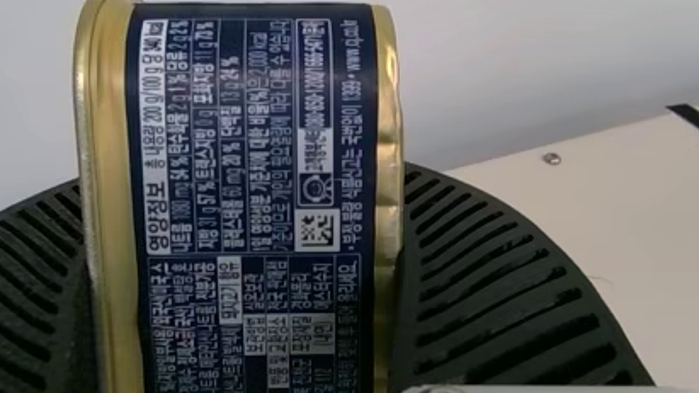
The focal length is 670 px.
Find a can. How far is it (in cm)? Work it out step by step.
Pixel: (249, 264)
Opposite edges: (91, 260), (400, 240)
Size in pixels = sqrt((400 - 91)**2 + (260 - 240)**2) = 310 px
Actual size ~ 4.6 cm
Depth = focal length * actual size / size in pixels = 670 * 4.6 / 310 = 9.9 cm
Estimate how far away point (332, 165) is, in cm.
9.8
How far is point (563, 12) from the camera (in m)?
0.56
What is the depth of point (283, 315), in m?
0.10
